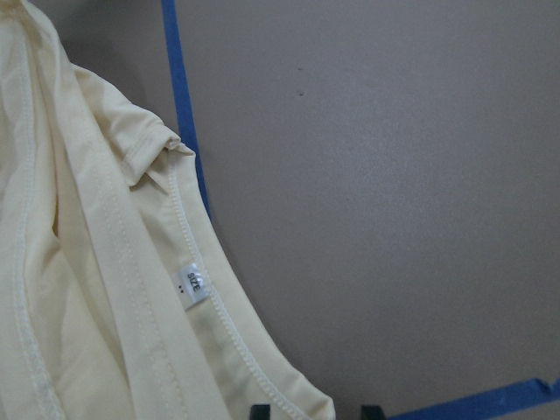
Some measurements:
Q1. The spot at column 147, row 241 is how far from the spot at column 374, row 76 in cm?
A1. 16.7 centimeters.

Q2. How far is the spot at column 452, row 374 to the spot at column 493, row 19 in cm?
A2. 22.2 centimeters.

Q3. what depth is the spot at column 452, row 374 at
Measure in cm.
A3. 17.3 centimeters.

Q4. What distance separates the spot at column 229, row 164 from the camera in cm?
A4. 23.6 centimeters.

